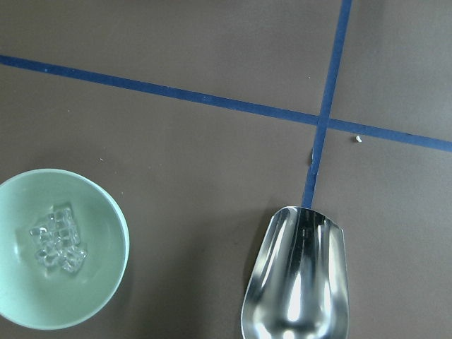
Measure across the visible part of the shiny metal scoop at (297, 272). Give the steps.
Real span ≈ 9.1 cm
Edge pixels: (252, 272), (346, 272)
Apparent span = 346 - 252 = 94 px
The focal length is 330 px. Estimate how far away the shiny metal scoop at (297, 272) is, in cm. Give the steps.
Depth = focal length · real span / apparent span = 330 · 9.1 / 94 = 31.9 cm
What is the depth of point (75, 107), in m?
0.334
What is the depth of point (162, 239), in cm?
33.1
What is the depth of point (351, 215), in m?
0.330
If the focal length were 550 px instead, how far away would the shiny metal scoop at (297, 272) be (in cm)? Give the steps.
Depth = focal length · real span / apparent span = 550 · 9.1 / 94 = 53.2 cm
